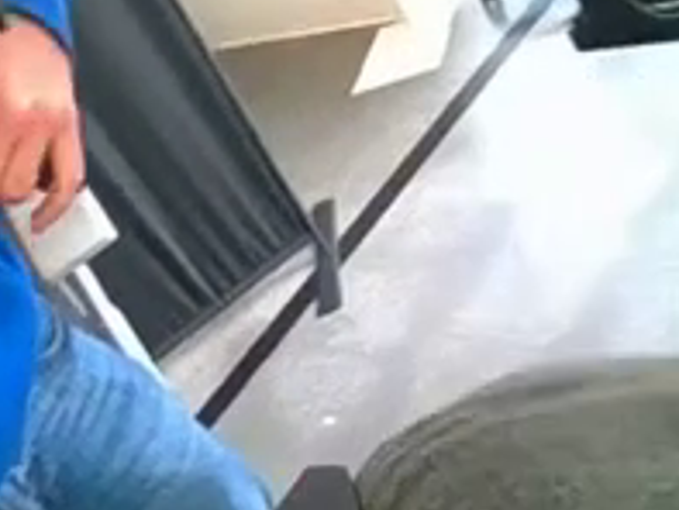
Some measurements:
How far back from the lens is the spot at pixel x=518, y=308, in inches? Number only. 81.6
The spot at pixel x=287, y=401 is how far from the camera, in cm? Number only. 218.5
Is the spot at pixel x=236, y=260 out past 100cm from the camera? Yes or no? yes
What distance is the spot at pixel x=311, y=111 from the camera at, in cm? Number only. 321.0
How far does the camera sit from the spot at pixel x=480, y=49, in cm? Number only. 301.3
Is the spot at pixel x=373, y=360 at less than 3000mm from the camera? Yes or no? yes
